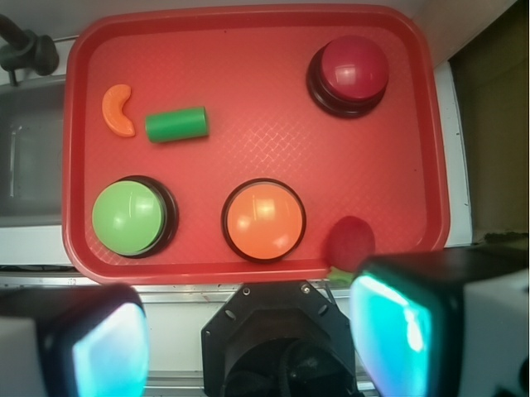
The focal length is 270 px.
the cylinder at column 175, row 123 width, estimated ... 2.9 cm
range to the button at column 129, row 217 ... 25.9 cm
